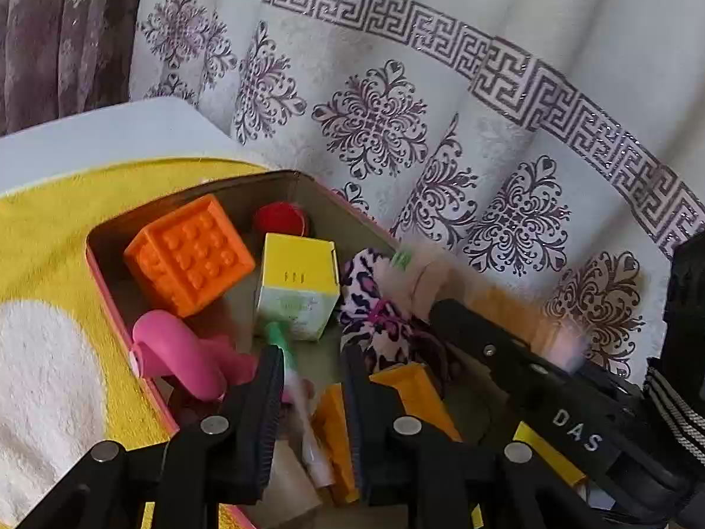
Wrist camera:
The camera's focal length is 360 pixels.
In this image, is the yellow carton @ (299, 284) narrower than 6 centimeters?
Yes.
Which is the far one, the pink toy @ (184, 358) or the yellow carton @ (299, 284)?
The yellow carton.
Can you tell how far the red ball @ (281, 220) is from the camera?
27.2 centimeters.
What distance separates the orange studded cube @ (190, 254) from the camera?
19.1 centimeters.
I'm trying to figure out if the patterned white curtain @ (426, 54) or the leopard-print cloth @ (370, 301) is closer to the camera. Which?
The leopard-print cloth.
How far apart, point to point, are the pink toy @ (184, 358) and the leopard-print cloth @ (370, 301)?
12.5 centimeters.
